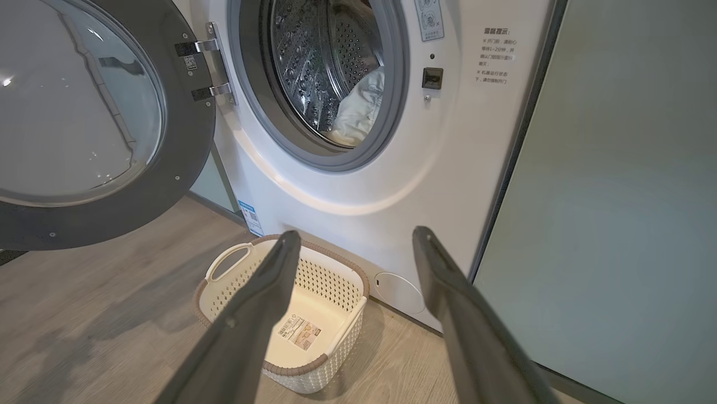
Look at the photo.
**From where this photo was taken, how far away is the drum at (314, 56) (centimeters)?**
67 cm

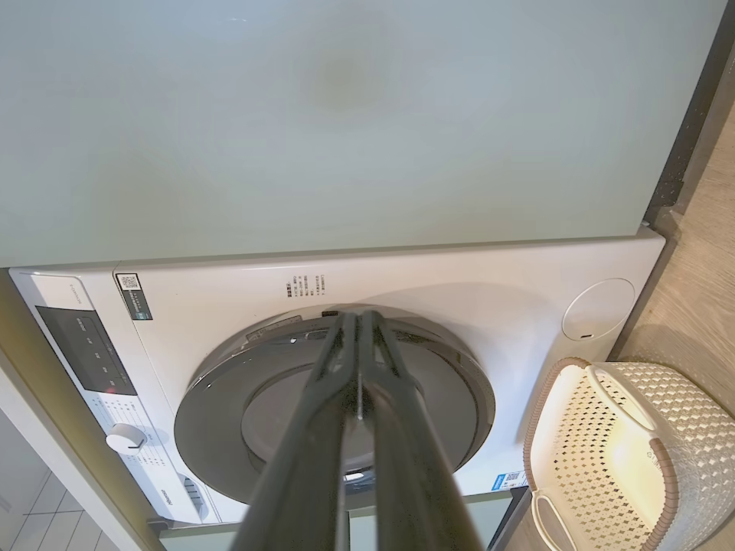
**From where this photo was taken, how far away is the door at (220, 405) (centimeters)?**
53 cm

